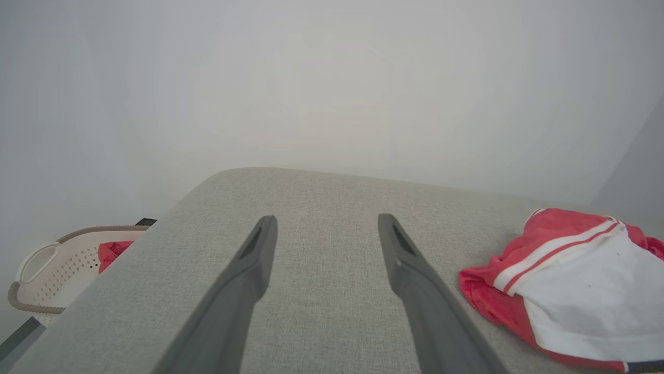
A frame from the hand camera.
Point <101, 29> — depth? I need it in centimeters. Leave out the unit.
49.8
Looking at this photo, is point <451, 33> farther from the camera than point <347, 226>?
Yes.
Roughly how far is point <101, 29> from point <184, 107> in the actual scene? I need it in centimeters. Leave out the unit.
21.4
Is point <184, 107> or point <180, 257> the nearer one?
point <180, 257>
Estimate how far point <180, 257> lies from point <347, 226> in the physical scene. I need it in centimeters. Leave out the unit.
20.2
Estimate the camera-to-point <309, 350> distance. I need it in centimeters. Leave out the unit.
20.3
